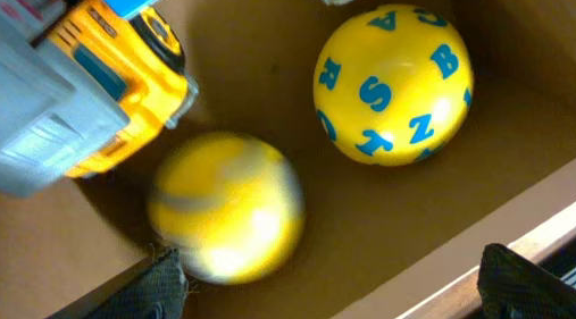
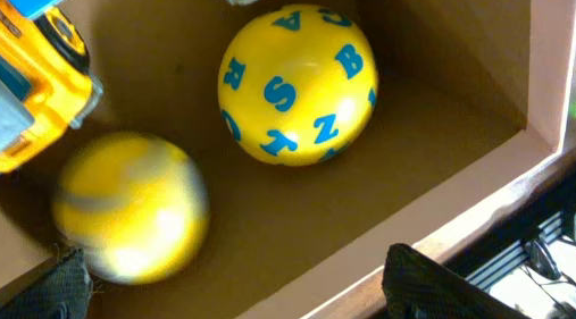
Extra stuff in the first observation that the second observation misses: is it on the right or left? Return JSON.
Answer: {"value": "left"}
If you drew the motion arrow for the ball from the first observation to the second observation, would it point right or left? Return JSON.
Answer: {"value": "left"}
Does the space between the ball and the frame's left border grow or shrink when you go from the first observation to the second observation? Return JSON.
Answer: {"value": "shrink"}
